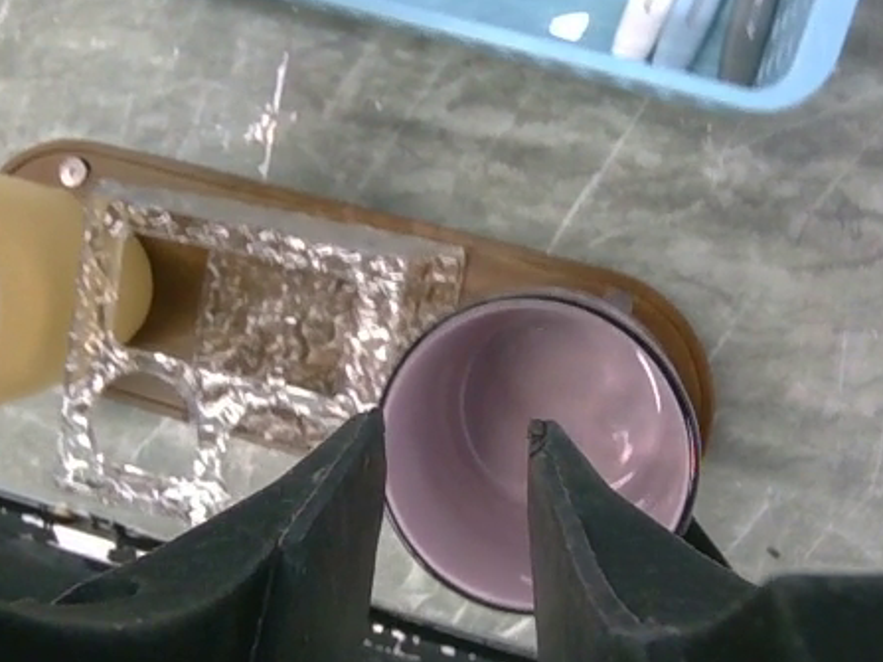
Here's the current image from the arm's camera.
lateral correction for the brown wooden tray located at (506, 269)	Right 1.3 centimeters
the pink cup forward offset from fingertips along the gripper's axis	10.7 centimeters
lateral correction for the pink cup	Right
